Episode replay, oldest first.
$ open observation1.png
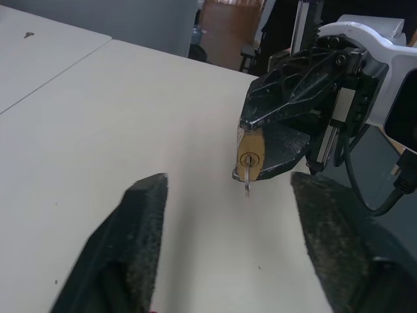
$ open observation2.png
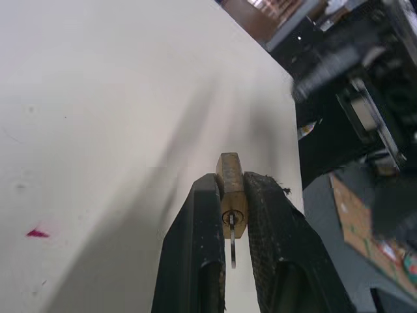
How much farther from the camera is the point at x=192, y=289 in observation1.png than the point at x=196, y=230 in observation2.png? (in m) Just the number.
0.127

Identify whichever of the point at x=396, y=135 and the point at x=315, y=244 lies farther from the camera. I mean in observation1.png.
point at x=396, y=135

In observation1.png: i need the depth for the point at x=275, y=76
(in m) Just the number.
0.124

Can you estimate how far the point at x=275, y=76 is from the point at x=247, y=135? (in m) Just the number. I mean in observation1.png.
0.043

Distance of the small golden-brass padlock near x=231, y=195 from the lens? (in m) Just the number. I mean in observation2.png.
0.087

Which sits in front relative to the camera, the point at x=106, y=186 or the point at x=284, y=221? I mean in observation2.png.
point at x=284, y=221

